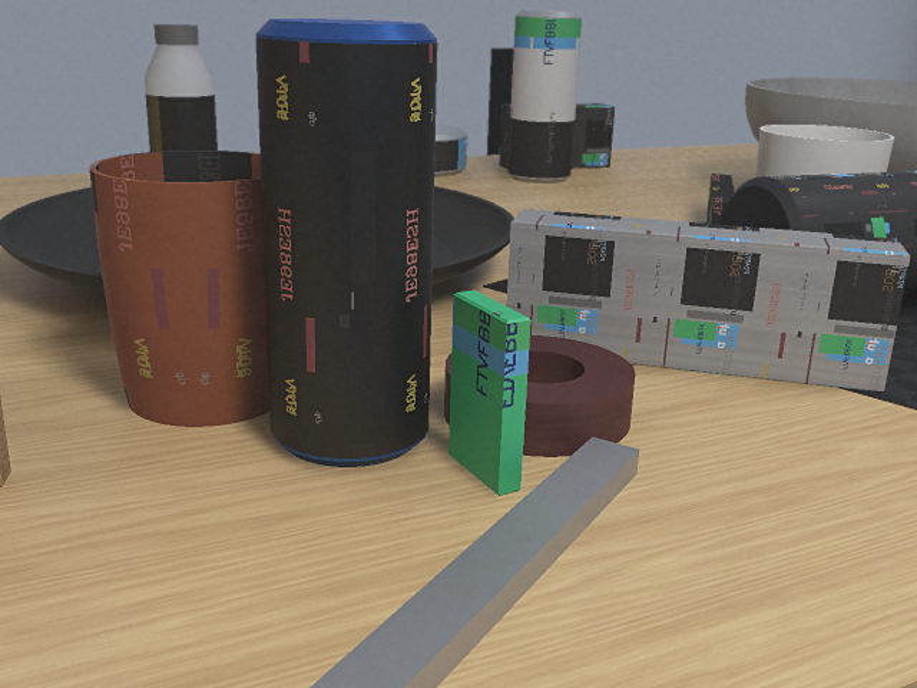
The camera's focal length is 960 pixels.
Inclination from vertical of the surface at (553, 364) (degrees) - 0°
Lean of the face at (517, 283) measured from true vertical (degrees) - 0°
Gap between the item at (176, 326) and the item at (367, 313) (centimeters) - 0.4cm
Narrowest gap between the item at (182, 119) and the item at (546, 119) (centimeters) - 23.7cm
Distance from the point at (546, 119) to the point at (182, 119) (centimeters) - 28.1cm
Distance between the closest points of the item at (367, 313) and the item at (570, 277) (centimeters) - 7.8cm
